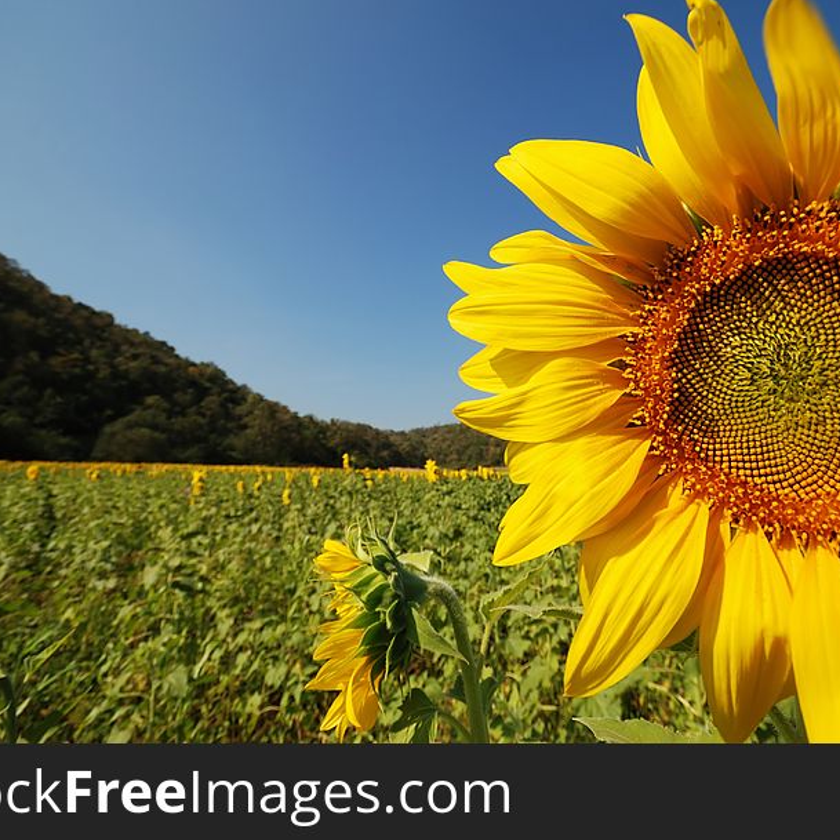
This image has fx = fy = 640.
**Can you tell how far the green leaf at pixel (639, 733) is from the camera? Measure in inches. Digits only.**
12.6

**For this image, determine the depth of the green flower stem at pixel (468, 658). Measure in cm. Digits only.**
41.0

